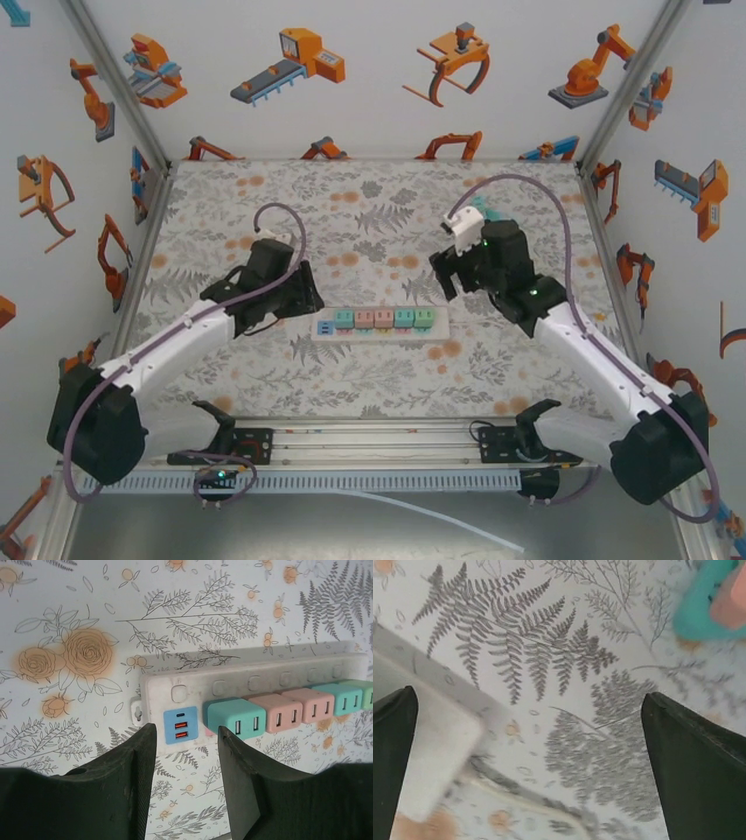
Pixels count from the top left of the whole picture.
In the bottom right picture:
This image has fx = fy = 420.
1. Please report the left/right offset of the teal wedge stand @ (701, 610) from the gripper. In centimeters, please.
right 12.8
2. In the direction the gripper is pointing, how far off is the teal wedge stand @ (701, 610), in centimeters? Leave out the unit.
14.2
